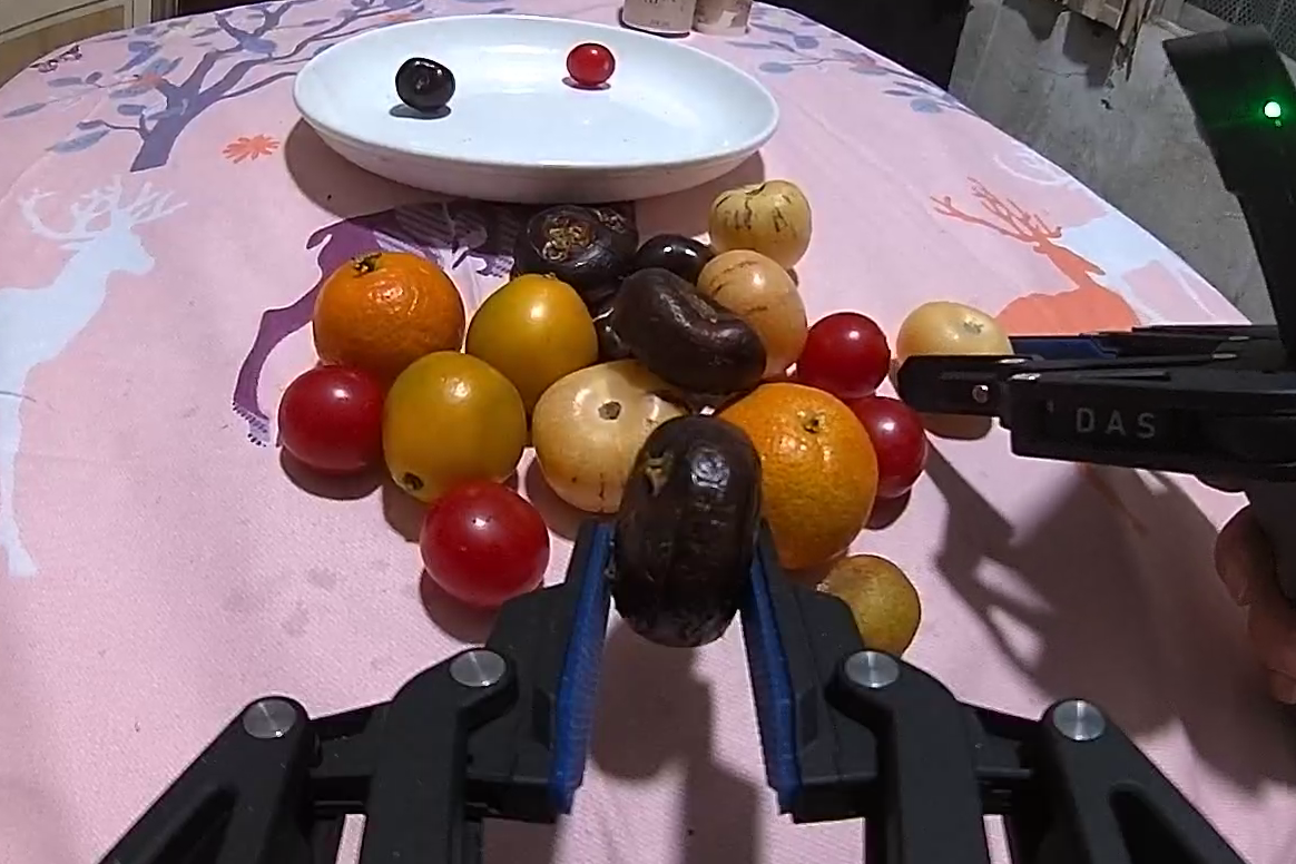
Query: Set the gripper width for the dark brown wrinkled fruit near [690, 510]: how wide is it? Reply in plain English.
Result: The physical width of the dark brown wrinkled fruit near [690, 510] comes out to 2.2 centimeters.
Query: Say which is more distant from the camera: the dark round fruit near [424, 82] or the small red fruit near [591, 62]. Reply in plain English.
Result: Between the dark round fruit near [424, 82] and the small red fruit near [591, 62], the greater distance from the camera belongs to the small red fruit.
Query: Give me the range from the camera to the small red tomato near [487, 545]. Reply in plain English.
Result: In this image, the depth of the small red tomato near [487, 545] is roughly 13.5 centimeters.
